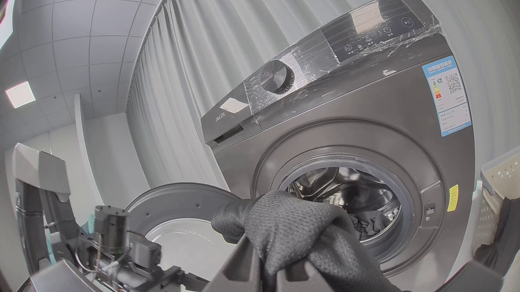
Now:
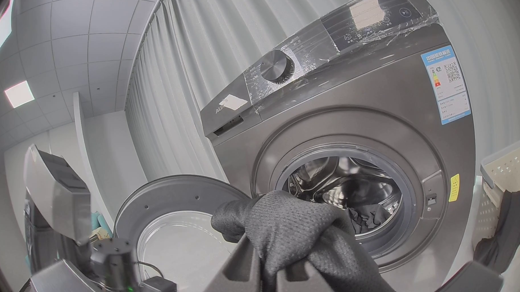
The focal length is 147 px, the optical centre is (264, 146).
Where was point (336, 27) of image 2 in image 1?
[336, 37]
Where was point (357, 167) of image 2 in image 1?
[357, 174]
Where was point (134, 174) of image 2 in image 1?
[136, 179]
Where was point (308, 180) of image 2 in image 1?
[308, 186]
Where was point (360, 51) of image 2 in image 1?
[361, 62]
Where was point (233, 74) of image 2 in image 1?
[235, 79]
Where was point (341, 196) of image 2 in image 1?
[341, 202]
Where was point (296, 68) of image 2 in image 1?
[296, 79]
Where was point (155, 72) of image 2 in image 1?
[156, 76]
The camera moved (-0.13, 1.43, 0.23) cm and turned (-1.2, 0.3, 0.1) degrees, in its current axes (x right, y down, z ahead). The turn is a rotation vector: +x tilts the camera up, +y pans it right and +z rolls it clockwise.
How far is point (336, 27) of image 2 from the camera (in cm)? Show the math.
Match in image 1: (336, 37)
Lens distortion: too large to triangulate
Estimated depth ≈ 18.6 cm
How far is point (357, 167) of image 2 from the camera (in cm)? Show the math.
Match in image 1: (357, 174)
Lens distortion: too large to triangulate
Estimated depth ≈ 51.5 cm
